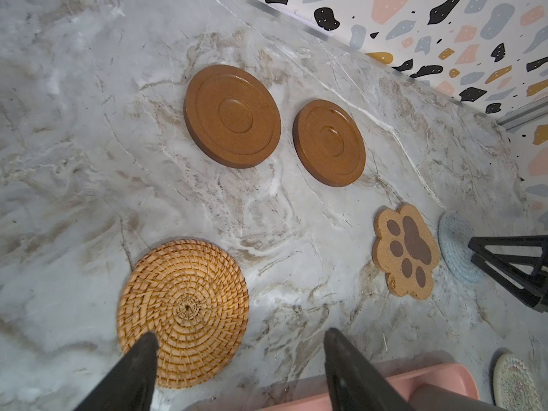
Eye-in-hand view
Prompt: Sliding the rattan coaster near (x=184, y=299) straight sideways out of the frame, which way is the longer trip, left or right?
Response: right

Prompt: Assuming grippers parked at each side edge of the image and the closer one picks things up, will the right gripper pick up the rattan coaster near (x=184, y=299)?
Response: no

Prompt: If a spotlight crossed the photo starting at the left edge, would it light the pink tray near (x=450, y=376) after or before lighting the centre?
Response: after

